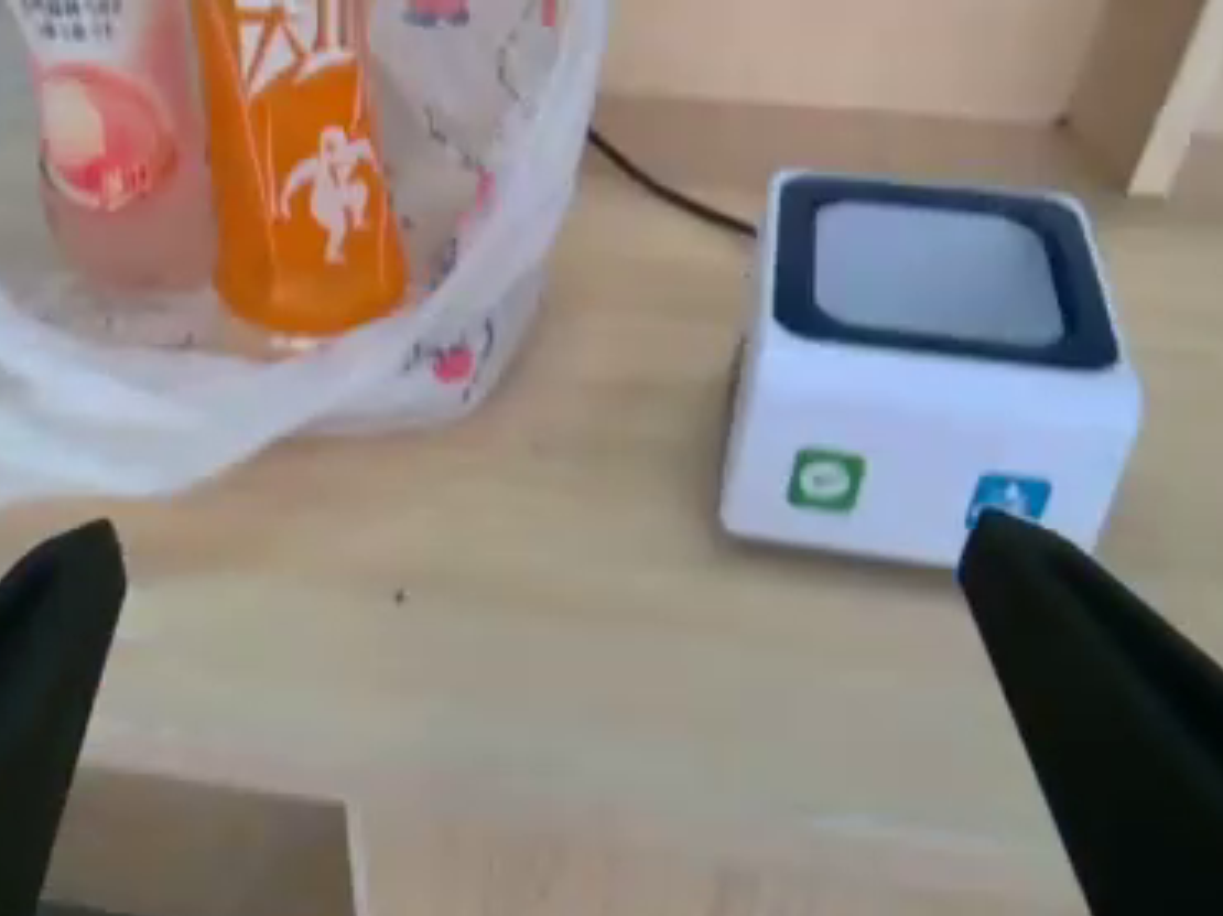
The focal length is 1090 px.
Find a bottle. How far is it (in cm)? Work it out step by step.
Pixel: (312, 236)
Endpoints: (213, 172), (381, 158)
Span in the image = sqrt((381 - 213)^2 + (172 - 158)^2) = 169 px
Physical span: about 5.4 cm
Depth = focal length * physical span / span in the image = 1090 * 5.4 / 169 = 34.8 cm
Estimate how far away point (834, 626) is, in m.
0.294
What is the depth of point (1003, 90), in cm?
59.8
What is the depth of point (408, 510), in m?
0.325
